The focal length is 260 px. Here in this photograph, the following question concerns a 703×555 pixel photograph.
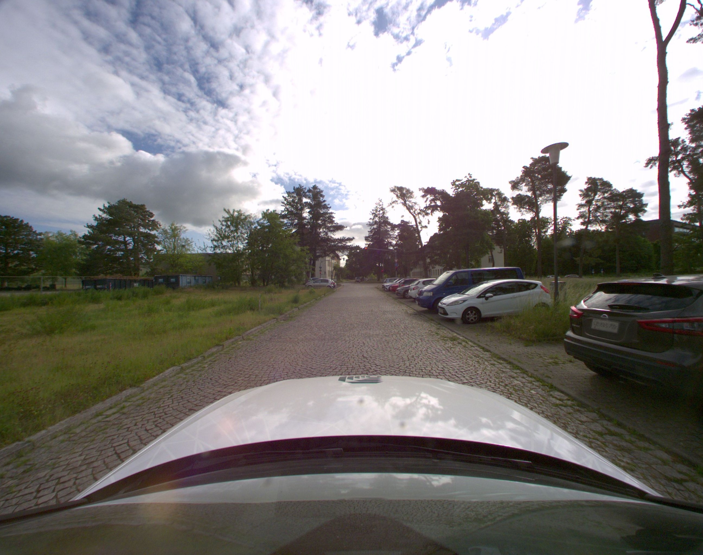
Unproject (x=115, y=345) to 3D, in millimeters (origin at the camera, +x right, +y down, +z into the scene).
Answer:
(-5609, 1589, 6129)

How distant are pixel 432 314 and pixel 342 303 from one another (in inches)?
237

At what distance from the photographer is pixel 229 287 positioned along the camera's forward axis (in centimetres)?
3051

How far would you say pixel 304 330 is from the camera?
784cm

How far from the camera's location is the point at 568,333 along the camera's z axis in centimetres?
406

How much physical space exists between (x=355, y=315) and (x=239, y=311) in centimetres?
457

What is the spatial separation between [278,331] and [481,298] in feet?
22.5

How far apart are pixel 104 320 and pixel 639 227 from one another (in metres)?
68.8

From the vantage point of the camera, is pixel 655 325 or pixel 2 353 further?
pixel 2 353

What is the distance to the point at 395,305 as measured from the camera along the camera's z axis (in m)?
14.5

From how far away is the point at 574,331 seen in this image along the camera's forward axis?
3.99m

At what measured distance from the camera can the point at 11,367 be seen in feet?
15.7

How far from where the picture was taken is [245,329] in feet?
25.7

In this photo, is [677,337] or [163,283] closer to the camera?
[677,337]

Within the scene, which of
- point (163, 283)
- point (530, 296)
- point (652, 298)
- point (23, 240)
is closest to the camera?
point (652, 298)

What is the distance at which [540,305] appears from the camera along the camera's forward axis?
770 cm

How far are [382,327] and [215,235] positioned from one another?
2908 cm

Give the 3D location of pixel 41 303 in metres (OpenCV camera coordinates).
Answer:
(-16.59, 1.46, 13.86)

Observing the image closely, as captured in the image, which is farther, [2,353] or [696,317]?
[2,353]

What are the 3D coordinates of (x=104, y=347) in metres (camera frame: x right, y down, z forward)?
(-5.63, 1.58, 5.89)

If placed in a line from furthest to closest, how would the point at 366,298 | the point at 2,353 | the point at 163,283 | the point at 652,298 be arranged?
the point at 163,283 > the point at 366,298 > the point at 2,353 > the point at 652,298

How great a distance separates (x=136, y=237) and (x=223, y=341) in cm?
6527

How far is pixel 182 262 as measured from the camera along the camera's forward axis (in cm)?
5879
